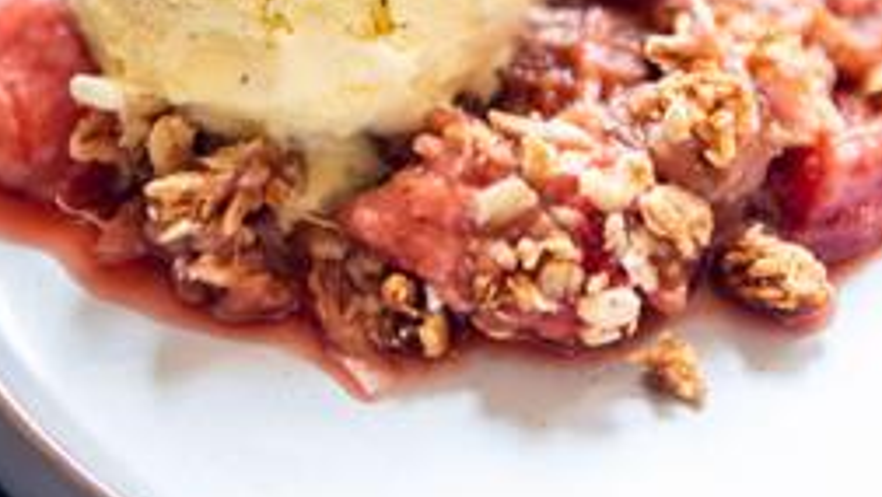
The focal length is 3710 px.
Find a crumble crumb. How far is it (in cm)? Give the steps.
Location: (775, 274)
Edge pixels: (722, 253), (831, 299)
Span in the image = sqrt((831 - 722)^2 + (299 - 253)^2) = 118 px
True span ≈ 1.3 cm
Depth = focal length * true span / span in the image = 3710 * 1.3 / 118 = 40.9 cm
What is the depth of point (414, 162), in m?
0.413
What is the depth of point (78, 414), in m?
0.401
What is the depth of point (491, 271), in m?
0.403
